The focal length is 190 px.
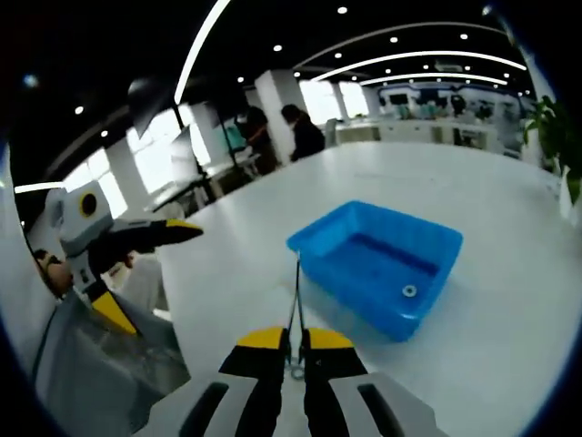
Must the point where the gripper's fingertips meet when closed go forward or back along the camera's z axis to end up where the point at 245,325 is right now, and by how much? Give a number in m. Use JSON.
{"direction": "forward", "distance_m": 0.074}

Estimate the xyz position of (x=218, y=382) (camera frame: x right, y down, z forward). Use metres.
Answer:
(-0.026, 0.051, 0.047)

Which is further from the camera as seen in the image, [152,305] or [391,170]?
[152,305]

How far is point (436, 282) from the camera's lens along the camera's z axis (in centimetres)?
11.7

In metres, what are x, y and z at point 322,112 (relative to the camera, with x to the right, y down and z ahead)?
(0.765, -3.221, 4.372)

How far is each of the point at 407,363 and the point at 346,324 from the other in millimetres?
75

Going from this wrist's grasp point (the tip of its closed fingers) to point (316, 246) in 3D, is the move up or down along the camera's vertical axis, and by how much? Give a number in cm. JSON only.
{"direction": "up", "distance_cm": 4.5}

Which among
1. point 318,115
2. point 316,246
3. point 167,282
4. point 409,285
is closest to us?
point 409,285

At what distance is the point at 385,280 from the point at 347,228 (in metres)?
0.102

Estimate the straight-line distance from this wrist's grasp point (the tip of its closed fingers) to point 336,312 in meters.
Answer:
0.075

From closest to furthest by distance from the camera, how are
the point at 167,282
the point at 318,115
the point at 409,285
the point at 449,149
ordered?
the point at 409,285 → the point at 167,282 → the point at 449,149 → the point at 318,115

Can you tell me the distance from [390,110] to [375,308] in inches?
214.39

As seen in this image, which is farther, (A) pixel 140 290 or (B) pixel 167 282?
(A) pixel 140 290

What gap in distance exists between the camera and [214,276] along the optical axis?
30.1 cm

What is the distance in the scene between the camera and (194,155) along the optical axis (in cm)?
65.9

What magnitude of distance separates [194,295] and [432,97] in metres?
5.713

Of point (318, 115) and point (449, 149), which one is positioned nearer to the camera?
point (449, 149)

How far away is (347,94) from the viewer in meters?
4.514

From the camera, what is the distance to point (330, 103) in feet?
14.524

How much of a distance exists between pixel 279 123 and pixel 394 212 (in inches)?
159.00

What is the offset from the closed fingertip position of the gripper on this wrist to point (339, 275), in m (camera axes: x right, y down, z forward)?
(0.036, -0.025, 0.038)

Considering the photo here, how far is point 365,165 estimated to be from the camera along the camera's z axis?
59.7 centimetres

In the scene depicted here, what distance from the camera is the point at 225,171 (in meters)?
1.873

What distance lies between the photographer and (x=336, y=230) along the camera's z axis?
26.4cm

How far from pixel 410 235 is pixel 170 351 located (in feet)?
1.115

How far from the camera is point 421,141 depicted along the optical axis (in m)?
1.850

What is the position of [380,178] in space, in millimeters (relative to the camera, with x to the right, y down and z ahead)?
(230, -143, 458)
